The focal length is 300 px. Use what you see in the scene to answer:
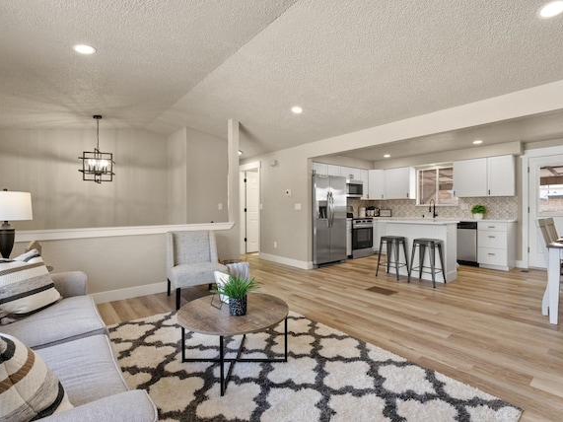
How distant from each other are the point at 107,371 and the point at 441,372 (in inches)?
80.5

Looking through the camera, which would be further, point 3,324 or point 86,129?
point 86,129

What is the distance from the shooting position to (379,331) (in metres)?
2.75

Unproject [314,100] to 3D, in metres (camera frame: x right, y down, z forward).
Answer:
(0.41, -1.39, 3.79)

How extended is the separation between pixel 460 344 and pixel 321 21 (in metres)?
2.86

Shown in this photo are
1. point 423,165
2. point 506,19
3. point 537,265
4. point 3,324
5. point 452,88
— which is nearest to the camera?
point 3,324

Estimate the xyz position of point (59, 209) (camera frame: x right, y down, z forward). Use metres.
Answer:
(-3.82, -0.03, 5.19)

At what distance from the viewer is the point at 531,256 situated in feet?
17.7

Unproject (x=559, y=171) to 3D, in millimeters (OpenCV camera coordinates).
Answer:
(4700, -677, 5128)

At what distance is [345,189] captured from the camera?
6.16m

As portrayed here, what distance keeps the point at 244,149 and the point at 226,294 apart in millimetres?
4731

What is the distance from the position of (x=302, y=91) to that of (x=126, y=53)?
1.86 m

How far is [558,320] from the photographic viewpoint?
9.74 feet

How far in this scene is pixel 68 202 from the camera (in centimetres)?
528

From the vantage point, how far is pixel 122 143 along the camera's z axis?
5.72m

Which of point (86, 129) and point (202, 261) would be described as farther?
point (86, 129)

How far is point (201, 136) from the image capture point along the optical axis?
222 inches

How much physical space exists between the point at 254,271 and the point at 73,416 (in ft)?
15.0

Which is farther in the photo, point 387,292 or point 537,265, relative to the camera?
point 537,265

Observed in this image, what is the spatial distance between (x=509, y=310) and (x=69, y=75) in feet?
17.2

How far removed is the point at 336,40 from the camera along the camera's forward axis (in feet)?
8.56

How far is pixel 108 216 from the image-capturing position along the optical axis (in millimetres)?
5645

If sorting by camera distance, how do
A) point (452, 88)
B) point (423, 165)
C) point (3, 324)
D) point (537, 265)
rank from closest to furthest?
point (3, 324)
point (452, 88)
point (537, 265)
point (423, 165)
